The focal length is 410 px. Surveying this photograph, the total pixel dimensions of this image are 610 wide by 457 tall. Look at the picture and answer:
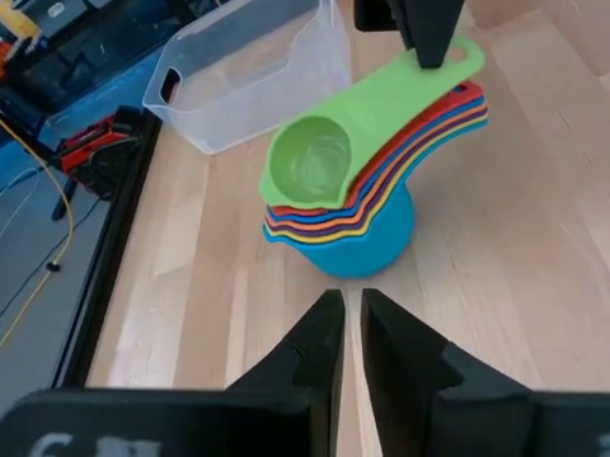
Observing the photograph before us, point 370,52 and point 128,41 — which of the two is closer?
point 370,52

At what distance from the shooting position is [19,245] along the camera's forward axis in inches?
112.28

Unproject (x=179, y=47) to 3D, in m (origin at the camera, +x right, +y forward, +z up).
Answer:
(-0.164, 0.543, 0.237)

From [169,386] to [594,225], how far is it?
0.958ft

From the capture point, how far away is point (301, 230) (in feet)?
0.78

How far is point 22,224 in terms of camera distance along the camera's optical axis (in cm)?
304.9

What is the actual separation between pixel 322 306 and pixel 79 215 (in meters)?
2.90

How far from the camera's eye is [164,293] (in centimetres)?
35.9

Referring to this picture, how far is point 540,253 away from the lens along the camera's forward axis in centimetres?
22.3

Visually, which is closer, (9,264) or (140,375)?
(140,375)

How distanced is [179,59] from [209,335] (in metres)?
0.40

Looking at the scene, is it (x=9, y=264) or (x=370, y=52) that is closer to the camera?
(x=370, y=52)

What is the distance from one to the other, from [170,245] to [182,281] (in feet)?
0.17

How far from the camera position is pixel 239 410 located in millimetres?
35

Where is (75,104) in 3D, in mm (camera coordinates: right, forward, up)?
(-1949, 3520, 1053)

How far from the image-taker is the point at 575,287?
206 mm

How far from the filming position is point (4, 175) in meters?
3.60

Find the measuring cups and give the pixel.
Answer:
(338, 202)
